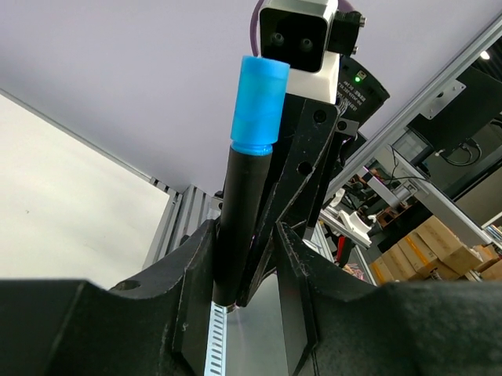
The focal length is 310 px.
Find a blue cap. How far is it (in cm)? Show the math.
Pixel: (263, 76)
Edges: (252, 155), (266, 59)
Span in pixels = √((266 − 252)² + (155 − 59)²) = 97 px
True span ≈ 3.5 cm
Depth = focal length × true span / span in pixels = 310 × 3.5 / 97 = 11.2 cm
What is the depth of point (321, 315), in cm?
6.2
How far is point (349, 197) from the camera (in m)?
1.478
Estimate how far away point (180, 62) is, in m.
0.664
